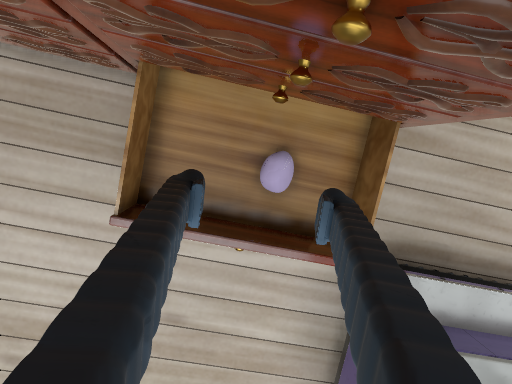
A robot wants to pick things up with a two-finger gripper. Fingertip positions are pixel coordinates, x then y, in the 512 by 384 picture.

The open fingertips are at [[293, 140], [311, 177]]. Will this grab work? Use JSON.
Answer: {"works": false, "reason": "misses"}

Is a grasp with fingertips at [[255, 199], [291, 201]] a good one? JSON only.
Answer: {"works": false, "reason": "misses"}

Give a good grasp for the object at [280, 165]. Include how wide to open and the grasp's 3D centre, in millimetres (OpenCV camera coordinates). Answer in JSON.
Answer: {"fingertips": [[257, 163], [295, 177]], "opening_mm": 89, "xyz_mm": [44, -45, 696]}

